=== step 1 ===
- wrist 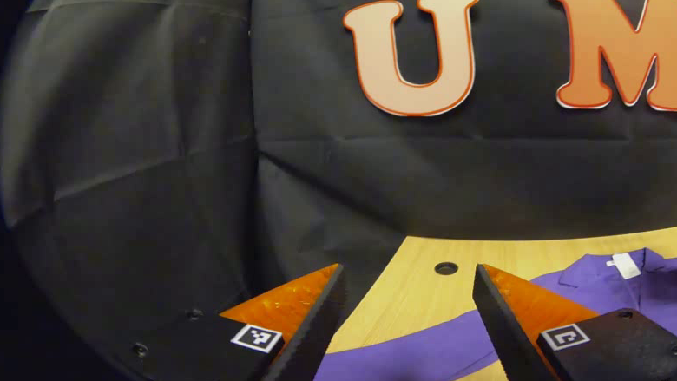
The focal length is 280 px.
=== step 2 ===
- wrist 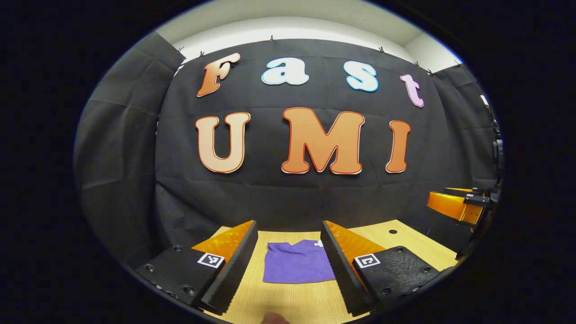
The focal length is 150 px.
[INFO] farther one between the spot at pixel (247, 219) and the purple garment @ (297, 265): The spot at pixel (247, 219).
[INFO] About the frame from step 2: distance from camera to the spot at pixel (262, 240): 62.5 cm.
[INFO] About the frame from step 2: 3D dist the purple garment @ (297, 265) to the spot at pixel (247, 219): 40.5 cm.
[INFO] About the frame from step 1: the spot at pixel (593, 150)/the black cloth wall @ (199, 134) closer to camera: The spot at pixel (593, 150).
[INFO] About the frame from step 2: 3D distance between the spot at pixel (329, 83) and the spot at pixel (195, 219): 115.8 cm.
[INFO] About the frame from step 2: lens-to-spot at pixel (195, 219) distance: 72.2 cm.
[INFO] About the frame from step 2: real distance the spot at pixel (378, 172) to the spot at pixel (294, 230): 56.7 cm.
